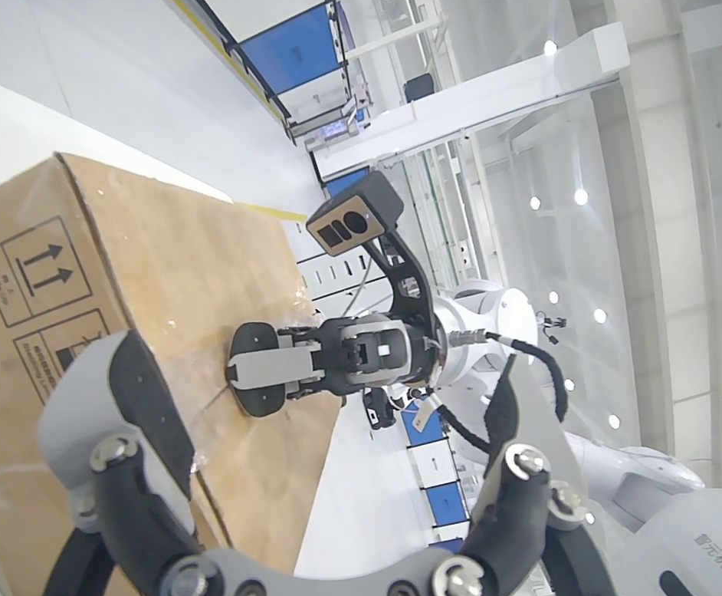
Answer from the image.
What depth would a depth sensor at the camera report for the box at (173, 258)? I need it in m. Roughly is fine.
0.2 metres

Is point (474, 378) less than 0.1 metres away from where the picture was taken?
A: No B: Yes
A

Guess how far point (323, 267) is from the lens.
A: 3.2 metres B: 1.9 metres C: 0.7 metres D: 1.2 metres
A

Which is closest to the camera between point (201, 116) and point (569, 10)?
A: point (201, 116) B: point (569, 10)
A

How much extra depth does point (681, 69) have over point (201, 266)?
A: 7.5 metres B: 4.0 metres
B

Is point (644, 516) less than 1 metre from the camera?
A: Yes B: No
A

